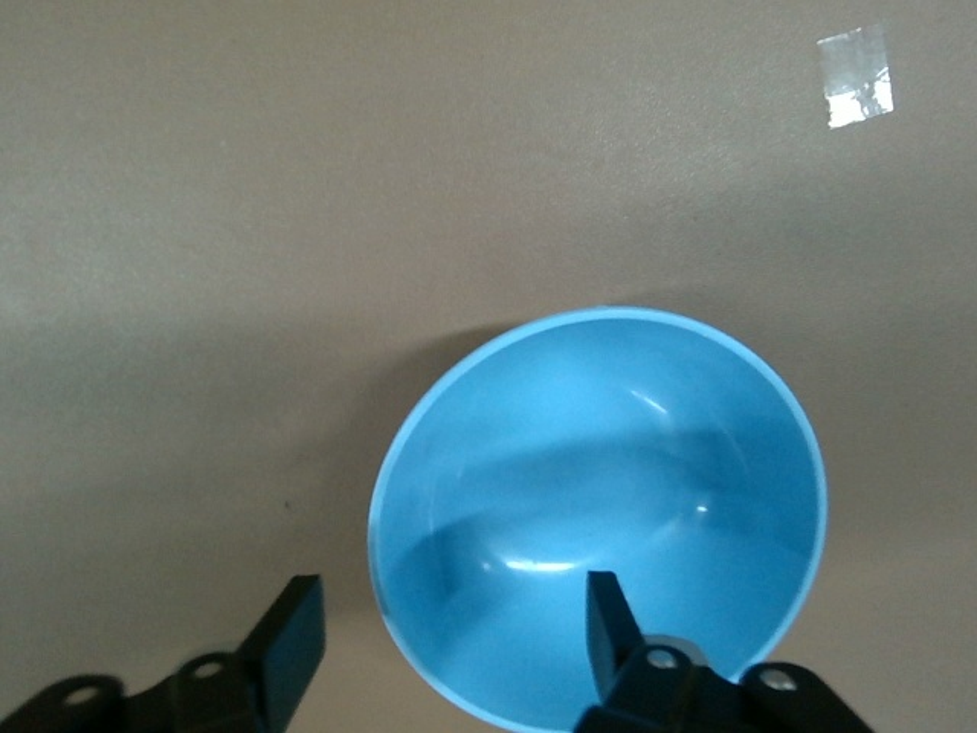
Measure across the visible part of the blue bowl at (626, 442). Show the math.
Physical span ≈ 13.1 cm
Opposite edges: (373, 579), (815, 445)
Span in the image = sqrt((815 - 373)^2 + (579 - 445)^2) = 462 px
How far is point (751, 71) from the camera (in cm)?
20.0
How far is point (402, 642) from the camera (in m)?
0.164
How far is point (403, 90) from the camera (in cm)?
19.1
